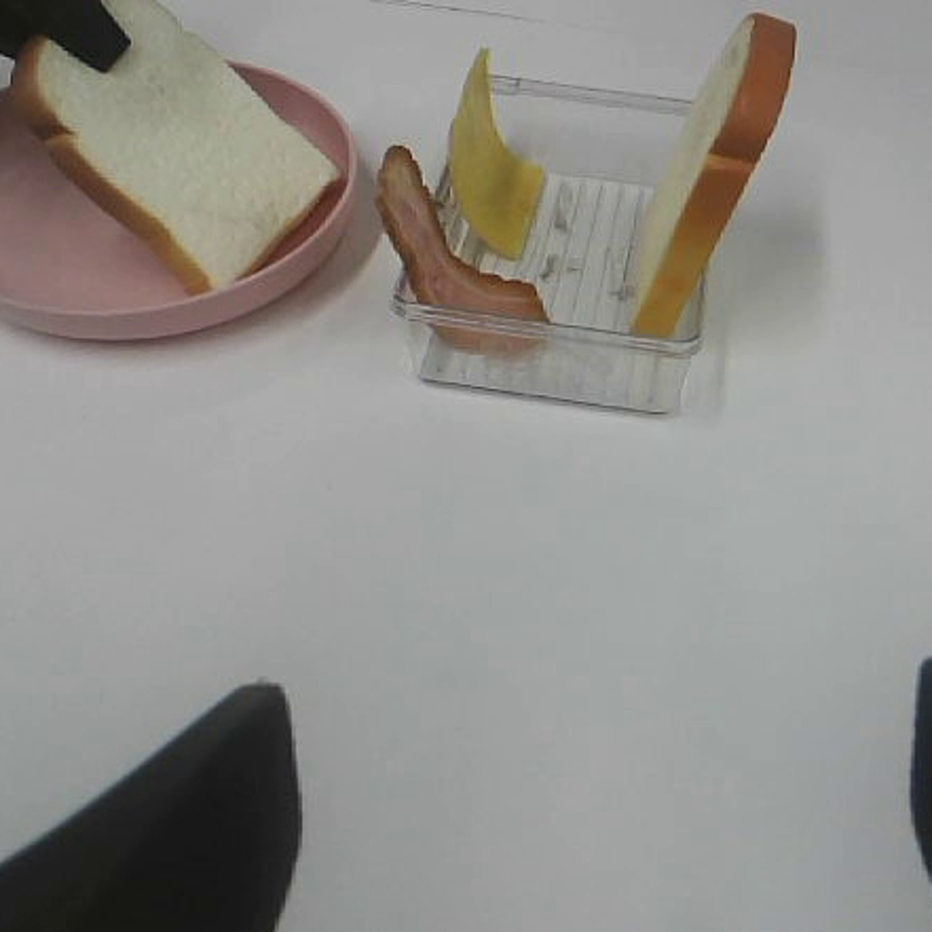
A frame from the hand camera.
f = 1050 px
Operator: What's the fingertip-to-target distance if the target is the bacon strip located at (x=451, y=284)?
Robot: 0.366 meters away.
